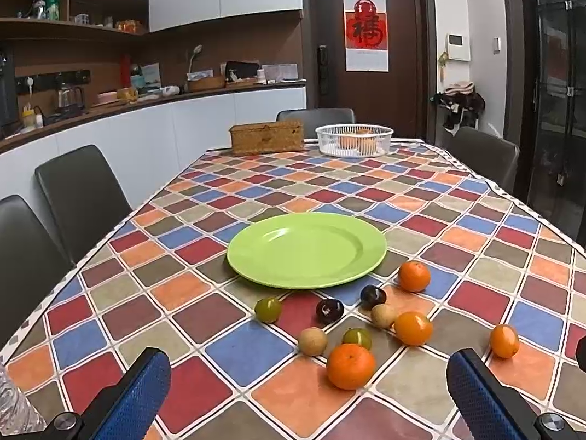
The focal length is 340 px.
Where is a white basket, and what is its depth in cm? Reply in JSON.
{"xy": [338, 141], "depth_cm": 99.6}
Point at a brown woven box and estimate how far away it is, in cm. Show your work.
Position in the image: (256, 138)
Opposite edges: (231, 140), (302, 134)
Size in pixels = sqrt((302 - 231)**2 + (140 - 134)**2) = 71 px
Actual size ~ 24.6 cm
Distance = focal length * actual size / size in pixels = 340 * 24.6 / 71 = 117.8 cm
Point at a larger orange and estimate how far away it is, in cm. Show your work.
Position in the image: (350, 363)
Opposite edges: (326, 366), (375, 366)
Size in pixels = 375 - 326 = 49 px
Actual size ~ 4.0 cm
Distance = focal length * actual size / size in pixels = 340 * 4.0 / 49 = 27.8 cm
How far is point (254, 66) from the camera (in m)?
2.053
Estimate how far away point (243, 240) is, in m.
0.491
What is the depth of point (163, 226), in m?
0.606
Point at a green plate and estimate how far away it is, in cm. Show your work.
Position in the image: (311, 250)
Opposite edges: (227, 250), (386, 250)
Size in pixels = 386 - 227 = 159 px
Actual size ~ 21.7 cm
Distance = focal length * actual size / size in pixels = 340 * 21.7 / 159 = 46.4 cm
